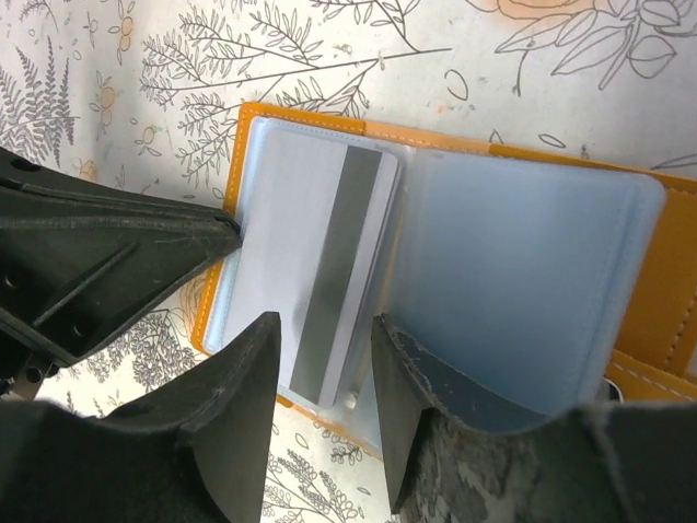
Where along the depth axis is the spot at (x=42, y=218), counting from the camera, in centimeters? About 15.1 centimeters.
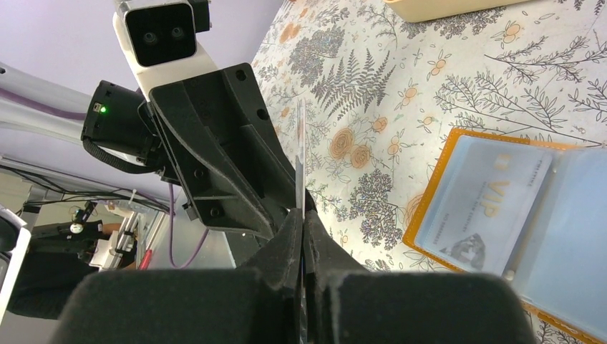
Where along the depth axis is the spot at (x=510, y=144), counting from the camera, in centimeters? About 21.3 centimeters.
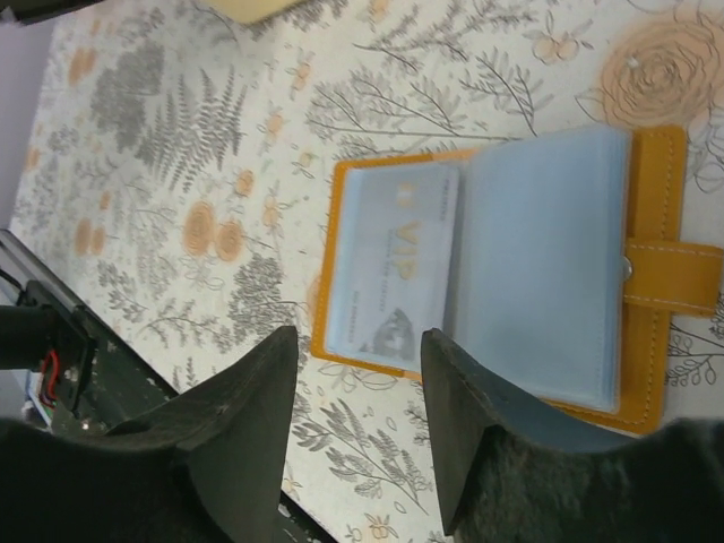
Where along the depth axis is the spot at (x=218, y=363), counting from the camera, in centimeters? About 31.8 centimeters.
